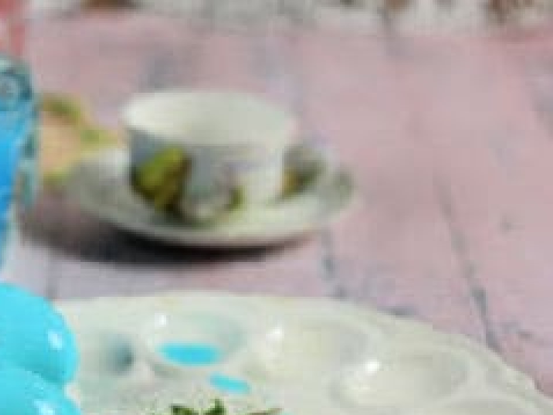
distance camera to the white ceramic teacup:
122 cm
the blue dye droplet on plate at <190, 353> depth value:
107 cm
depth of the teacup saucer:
123 cm
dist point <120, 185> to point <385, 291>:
16 cm
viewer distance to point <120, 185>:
129 cm
